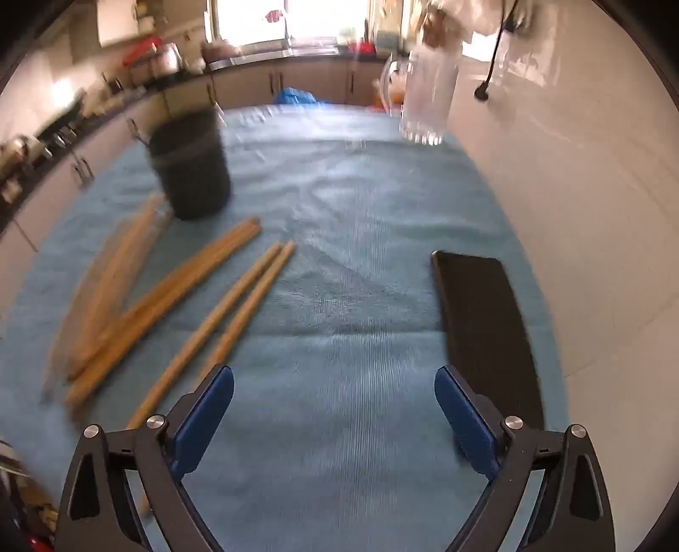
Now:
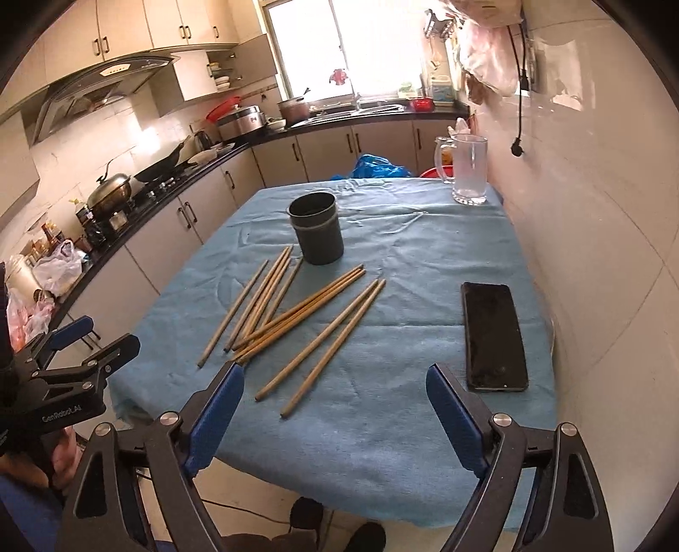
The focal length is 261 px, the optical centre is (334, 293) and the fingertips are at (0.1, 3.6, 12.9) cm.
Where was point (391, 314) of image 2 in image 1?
[306, 310]
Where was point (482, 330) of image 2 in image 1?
[474, 337]
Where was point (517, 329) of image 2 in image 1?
[523, 334]
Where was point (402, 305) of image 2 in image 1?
[327, 291]
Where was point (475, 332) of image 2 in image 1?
[464, 339]
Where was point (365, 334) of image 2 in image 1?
[257, 355]
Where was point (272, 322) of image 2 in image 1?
[111, 329]
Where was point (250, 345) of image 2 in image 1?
[88, 373]
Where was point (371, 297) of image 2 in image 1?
[269, 276]
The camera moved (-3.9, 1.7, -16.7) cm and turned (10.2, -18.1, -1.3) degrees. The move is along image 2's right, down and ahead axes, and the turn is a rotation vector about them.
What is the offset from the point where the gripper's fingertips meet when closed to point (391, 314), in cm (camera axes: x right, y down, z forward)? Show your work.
In image 1: (306, 310)
Lens distortion: small
Corrected for the turn = (306, 310) rotated by (-10.2, 18.1, 1.3) degrees = (389, 359)
Disparity in y = 359 - 314 = 45 px
Pixels from centre = 359 - 293 = 66 px
Depth = (focal length * move down - pixels from centre * move ahead) / disparity = (261 * 1.7 - 66 * (-16.7)) / 45 = (443.7 - (-1102.2)) / 45 = 1545.9 / 45 = 34.4 cm
Right of the camera = (x - centre x) * depth / focal length = (391 - 334) * 34.4 / 261 = 7.5 cm
Down from the camera = (y - centre y) * depth / focal length = (314 - 293) * 34.4 / 261 = 2.8 cm
Offset = (right, down, depth) - fingertips = (7.5, 2.8, 34.4) - (0.1, 3.6, 12.9) = (7.4, -0.8, 21.5) cm
Is that point where the fingertips would close? no
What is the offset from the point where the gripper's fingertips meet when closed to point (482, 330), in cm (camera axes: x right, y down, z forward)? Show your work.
In image 1: (474, 337)
Lens distortion: noticeable, but triangulation still works here
Corrected for the turn = (474, 337) rotated by (-10.2, 18.1, 1.3) degrees = (619, 413)
Disparity in x = 619 - 482 = 137 px
Pixels from centre = 619 - 334 = 285 px
Depth = (focal length * move right - pixels from centre * move ahead) / disparity = (261 * (-3.9) - 285 * (-16.7)) / 137 = (-1017.9 - (-4759.5)) / 137 = 3741.6 / 137 = 27.3 cm
Right of the camera: about 17.6 cm
Down from the camera: about 4.5 cm
Offset = (right, down, depth) - fingertips = (17.6, 4.5, 27.3) - (0.1, 3.6, 12.9) = (17.5, 0.9, 14.4) cm
Is that point where the fingertips would close? no
